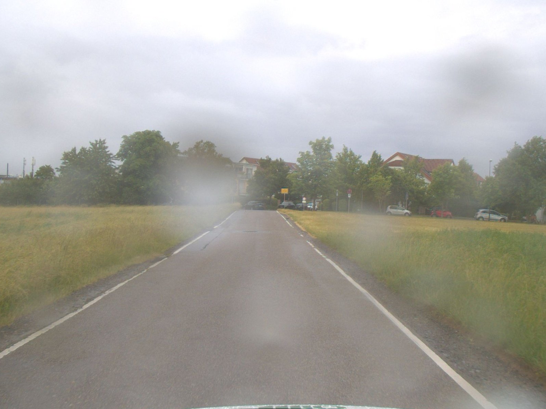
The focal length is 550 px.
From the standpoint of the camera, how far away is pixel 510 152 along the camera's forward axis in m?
72.0

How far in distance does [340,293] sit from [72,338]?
4.73 metres

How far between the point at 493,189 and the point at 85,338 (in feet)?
233

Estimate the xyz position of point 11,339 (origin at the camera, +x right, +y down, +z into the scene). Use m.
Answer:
(-2.96, 1.45, 6.24)

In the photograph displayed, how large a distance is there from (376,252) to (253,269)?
401cm

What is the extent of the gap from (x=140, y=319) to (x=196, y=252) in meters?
9.42

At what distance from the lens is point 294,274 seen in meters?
11.7

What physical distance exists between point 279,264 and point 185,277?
2.99 meters

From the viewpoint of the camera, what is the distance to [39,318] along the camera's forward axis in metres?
7.31

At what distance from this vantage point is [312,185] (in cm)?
7614

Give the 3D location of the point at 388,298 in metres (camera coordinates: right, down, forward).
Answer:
(1.97, 1.51, 9.37)

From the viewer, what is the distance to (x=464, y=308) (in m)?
7.46

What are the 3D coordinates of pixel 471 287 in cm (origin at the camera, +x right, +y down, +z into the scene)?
(311, 125, 862)

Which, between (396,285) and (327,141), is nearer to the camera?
(396,285)

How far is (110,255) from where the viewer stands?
1269 centimetres

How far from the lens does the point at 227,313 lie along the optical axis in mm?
7555

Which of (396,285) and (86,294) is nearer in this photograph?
(86,294)

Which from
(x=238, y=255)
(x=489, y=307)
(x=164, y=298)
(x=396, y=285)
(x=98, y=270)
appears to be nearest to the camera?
(x=489, y=307)

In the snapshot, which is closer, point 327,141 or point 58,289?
point 58,289

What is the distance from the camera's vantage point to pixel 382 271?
1202 cm

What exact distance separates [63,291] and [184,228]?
13.9 meters

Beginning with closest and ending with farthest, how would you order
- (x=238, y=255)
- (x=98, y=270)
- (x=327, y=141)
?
(x=98, y=270), (x=238, y=255), (x=327, y=141)

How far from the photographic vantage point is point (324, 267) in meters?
13.6
